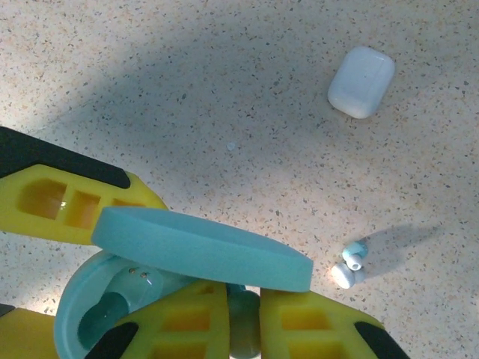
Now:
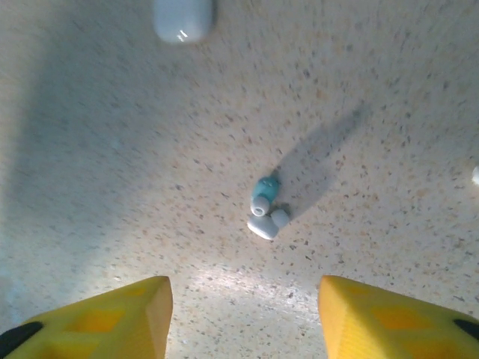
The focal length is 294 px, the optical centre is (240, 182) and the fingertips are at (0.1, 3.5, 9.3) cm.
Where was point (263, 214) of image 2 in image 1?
[357, 269]
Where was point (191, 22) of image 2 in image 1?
[367, 105]
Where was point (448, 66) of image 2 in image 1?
out of view
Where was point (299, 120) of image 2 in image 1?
[397, 213]
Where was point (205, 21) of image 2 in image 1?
[373, 111]
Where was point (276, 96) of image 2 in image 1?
[388, 189]
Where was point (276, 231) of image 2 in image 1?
[353, 284]
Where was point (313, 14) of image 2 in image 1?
[436, 152]
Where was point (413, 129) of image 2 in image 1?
[462, 255]
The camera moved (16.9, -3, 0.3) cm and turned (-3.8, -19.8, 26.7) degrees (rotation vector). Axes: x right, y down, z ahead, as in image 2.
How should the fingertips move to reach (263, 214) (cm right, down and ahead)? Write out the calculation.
Same point in image 1: (357, 269)
Lens distortion: small
With the camera's turn undone = (357, 269) rotated by (3.8, 19.8, -26.7) degrees = (526, 165)
Shift in x = 526 - 263 = 263 px
Pixels from centre = 526 - 240 = 286 px
Depth = (focal length × move right - pixels from centre × move ahead) / shift = (294 × 16.9 - 286 × 0.3) / 263 = (4968.6 - 85.8) / 263 = 4882.8 / 263 = 18.6 cm
Right of the camera = (x - centre x) × depth / focal length = (263 - 240) × 18.6 / 294 = 1.5 cm
Down from the camera = (y - centre y) × depth / focal length = (214 - 182) × 18.6 / 294 = 2.0 cm
From the fingertips = (right, down, depth) - fingertips = (1.5, 2.0, 18.6) - (0.1, 3.5, 9.3) = (1.4, -1.5, 9.3) cm
Between the fingers? no
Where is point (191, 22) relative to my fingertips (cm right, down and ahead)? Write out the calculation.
Same point in image 1: (367, 105)
Lens distortion: small
With the camera's turn undone = (367, 105) rotated by (3.8, 19.8, -26.7) degrees = (445, -25)
Shift in x = 445 - 191 = 254 px
Pixels from centre = 445 - 240 = 205 px
Depth = (focal length × move right - pixels from centre × move ahead) / shift = (294 × 16.9 - 205 × 0.3) / 254 = (4968.6 - 61.5) / 254 = 4907.1 / 254 = 19.3 cm
Right of the camera = (x - centre x) × depth / focal length = (191 - 240) × 19.3 / 294 = -3.2 cm
Down from the camera = (y - centre y) × depth / focal length = (22 - 182) × 19.3 / 294 = -10.5 cm
From the fingertips = (right, down, depth) - fingertips = (-3.2, -10.5, 19.3) - (0.1, 3.5, 9.3) = (-3.3, -14.0, 10.0) cm
Between the fingers? no
